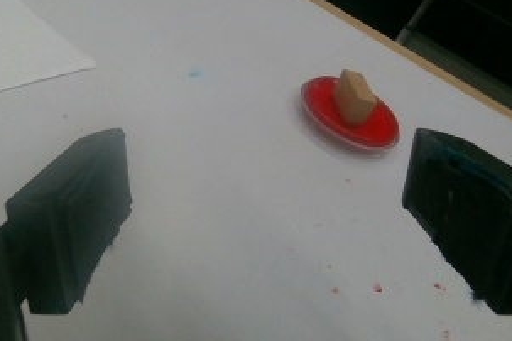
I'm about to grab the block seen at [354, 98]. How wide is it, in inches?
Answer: 1.0 inches
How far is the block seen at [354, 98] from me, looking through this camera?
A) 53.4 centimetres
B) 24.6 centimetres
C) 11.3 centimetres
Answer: B
